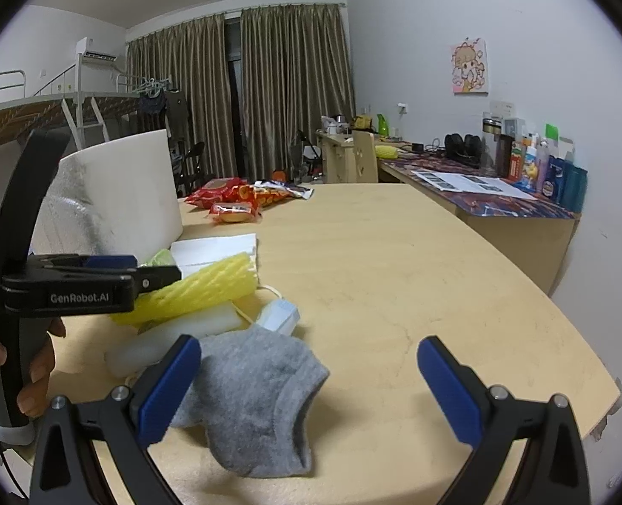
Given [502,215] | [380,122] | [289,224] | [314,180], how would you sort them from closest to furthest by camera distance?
1. [289,224]
2. [502,215]
3. [380,122]
4. [314,180]

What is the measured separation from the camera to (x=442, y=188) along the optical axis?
538mm

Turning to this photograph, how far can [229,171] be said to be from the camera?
350.5 cm

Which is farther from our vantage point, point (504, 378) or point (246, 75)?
point (246, 75)

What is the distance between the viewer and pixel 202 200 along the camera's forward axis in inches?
17.29

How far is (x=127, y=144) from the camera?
0.21m

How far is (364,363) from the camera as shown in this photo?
15.9 cm

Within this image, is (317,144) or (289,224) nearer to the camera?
(289,224)

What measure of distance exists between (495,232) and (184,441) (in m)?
0.57

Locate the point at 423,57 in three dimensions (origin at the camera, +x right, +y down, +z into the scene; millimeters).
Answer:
(742, -1303, 1245)

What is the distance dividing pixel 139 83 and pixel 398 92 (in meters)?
3.57

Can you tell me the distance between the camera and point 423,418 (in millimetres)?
118

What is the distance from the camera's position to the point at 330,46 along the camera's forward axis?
2.75m

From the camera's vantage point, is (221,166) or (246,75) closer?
(246,75)

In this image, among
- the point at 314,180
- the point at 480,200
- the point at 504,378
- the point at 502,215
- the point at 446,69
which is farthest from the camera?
the point at 314,180

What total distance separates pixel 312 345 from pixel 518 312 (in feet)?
0.65

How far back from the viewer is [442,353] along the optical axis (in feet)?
0.29

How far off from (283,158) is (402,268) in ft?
11.53

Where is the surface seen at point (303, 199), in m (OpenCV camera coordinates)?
(-0.013, -0.098, 0.472)

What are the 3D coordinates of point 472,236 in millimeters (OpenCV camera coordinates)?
(231, -24, 324)

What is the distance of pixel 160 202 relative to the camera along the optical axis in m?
0.29

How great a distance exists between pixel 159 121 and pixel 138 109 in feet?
1.36

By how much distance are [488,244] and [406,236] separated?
0.12 m
